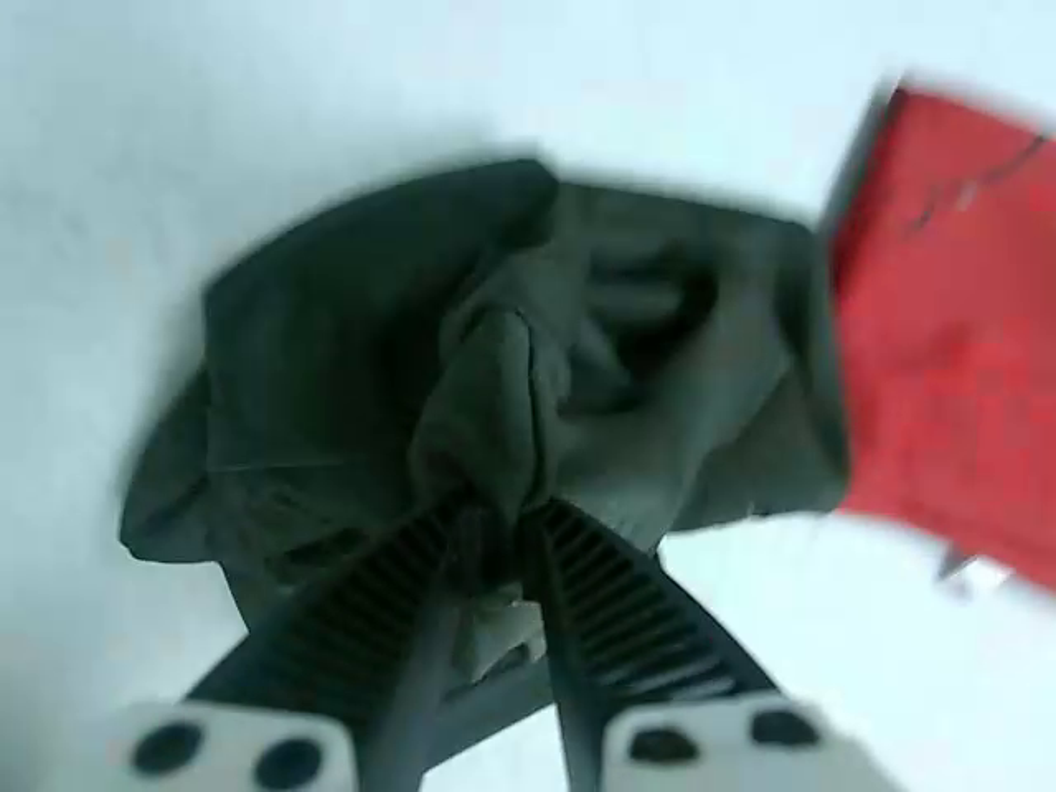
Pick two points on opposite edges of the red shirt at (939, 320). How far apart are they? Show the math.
Real size ≈ 14.4 cm
Edge pixels: (939, 93), (939, 535)
Size in the image = 535 - 93 = 442 px
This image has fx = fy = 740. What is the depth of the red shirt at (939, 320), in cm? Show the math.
Depth = focal length × real size / size in the image = 740 × 14.4 / 442 = 24.1 cm
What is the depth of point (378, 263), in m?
0.208
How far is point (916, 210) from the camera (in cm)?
23.8
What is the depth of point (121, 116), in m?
0.218
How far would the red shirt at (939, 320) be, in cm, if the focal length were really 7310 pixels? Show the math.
Depth = focal length × real size / size in the image = 7310 × 14.4 / 442 = 238.2 cm
